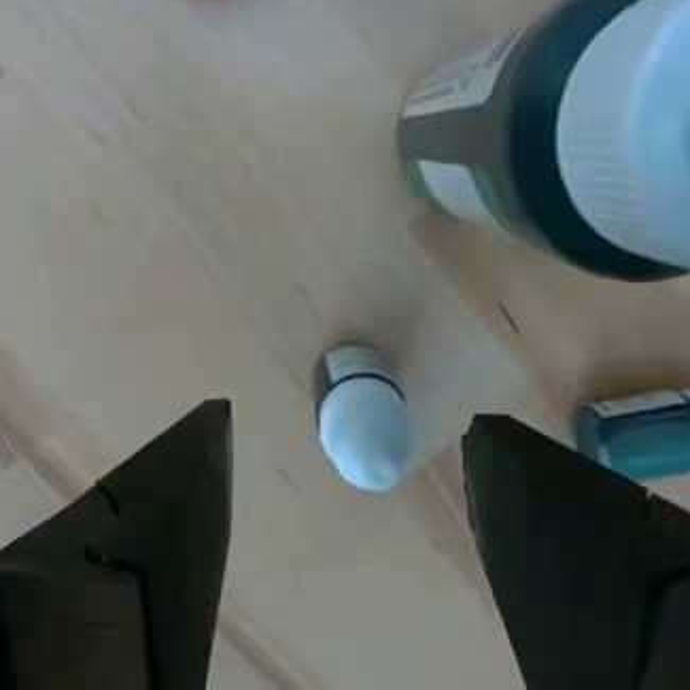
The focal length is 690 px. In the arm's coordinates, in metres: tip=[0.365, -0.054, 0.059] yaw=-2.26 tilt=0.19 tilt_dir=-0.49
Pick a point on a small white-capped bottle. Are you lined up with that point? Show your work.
Small white-capped bottle: at (357, 415)
Spot straight below the gripper: (353, 401)
Offset right in the image ≈ 0.001 m
Offset up in the image ≈ -0.002 m
Image right, in the arm's axes = (cos(yaw), sin(yaw)) = (cos(-2.26), sin(-2.26)) = (-0.636, -0.772)
Image up, in the arm's axes = (-sin(yaw), cos(yaw)) = (0.772, -0.636)
Move = offset right · image right + offset up · image up = 0.001 · (-0.636, -0.772) + (-0.002) · (0.772, -0.636) = (-0.002, 0.001) m
New position = tip + move = (0.365, -0.054) + (-0.002, 0.001) = (0.363, -0.053) m
Distance to move = √((-0.002)² + 0.001²) = 0.002 m
Lined up (within 0.02 m)? 0.002 < 0.02, so yes
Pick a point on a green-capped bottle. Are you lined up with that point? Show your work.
Green-capped bottle: at (671, 117)
Spot straight below the gripper: (353, 401)
Offset right in the image ≈ 0.023 m
Offset up in the image ≈ 0.044 m
Image right, in the arm's axes = (cos(yaw), sin(yaw)) = (cos(-2.26), sin(-2.26)) = (-0.636, -0.772)
Image up, in the arm's axes = (-sin(yaw), cos(yaw)) = (0.772, -0.636)
Move = offset right · image right + offset up · image up = 0.023 · (-0.636, -0.772) + 0.044 · (0.772, -0.636) = (0.019, -0.046) m
New position = tip + move = (0.365, -0.054) + (0.019, -0.046) = (0.384, -0.100) m
Distance to move = √(0.019² + (-0.046)²) = 0.050 m
Lined up (within 0.02 m)? 0.050 ≥ 0.02, so no
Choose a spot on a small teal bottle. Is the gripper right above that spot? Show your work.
Small teal bottle: at (682, 429)
Spot straight below the gripper: (353, 401)
Offset right in the image ≈ 0.072 m
Offset up in the image ≈ -0.012 m
Image right, in the arm's axes = (cos(yaw), sin(yaw)) = (cos(-2.26), sin(-2.26)) = (-0.636, -0.772)
Image up, in the arm's axes = (-sin(yaw), cos(yaw)) = (0.772, -0.636)
Move = offset right · image right + offset up · image up = 0.072 · (-0.636, -0.772) + (-0.012) · (0.772, -0.636) = (-0.055, -0.048) m
New position = tip + move = (0.365, -0.054) + (-0.055, -0.048) = (0.310, -0.102) m
Distance to move = √((-0.055)² + (-0.048)²) = 0.073 m
Lined up (within 0.02 m)? 0.073 ≥ 0.02, so no
